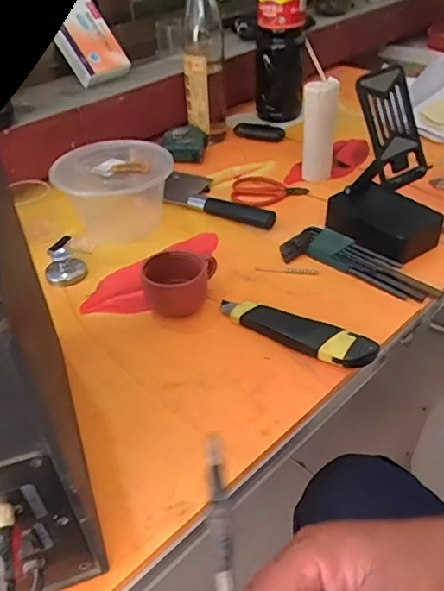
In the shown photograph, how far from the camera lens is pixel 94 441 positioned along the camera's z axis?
0.400m

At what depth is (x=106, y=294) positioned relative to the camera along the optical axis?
548 mm

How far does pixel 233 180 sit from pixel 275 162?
0.087 meters

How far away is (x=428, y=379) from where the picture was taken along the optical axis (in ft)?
3.599

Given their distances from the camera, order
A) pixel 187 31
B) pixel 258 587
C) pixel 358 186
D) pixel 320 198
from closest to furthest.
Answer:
1. pixel 258 587
2. pixel 358 186
3. pixel 320 198
4. pixel 187 31

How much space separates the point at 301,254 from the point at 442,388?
0.665m

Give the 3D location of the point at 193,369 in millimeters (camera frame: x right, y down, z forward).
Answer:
(-26, 69, 461)

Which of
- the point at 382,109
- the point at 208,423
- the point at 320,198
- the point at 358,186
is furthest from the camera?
the point at 320,198

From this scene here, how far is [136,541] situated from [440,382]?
93.1 cm

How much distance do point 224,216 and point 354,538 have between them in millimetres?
493

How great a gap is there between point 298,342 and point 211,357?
83 mm

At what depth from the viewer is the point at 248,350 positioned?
476 millimetres

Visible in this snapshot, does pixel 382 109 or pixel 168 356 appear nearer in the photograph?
pixel 168 356

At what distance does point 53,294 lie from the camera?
56.0 cm

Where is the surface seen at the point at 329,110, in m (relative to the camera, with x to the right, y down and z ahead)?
(0.139, -0.236, 0.686)

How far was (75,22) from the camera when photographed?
775 millimetres

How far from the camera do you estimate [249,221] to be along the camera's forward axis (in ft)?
2.170

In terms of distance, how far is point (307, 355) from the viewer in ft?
1.529

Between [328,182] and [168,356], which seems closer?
[168,356]

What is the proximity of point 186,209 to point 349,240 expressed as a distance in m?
0.225

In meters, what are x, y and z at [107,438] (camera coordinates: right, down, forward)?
(-0.093, 0.117, 0.402)

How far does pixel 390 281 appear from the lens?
0.548 meters

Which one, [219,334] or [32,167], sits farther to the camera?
[32,167]
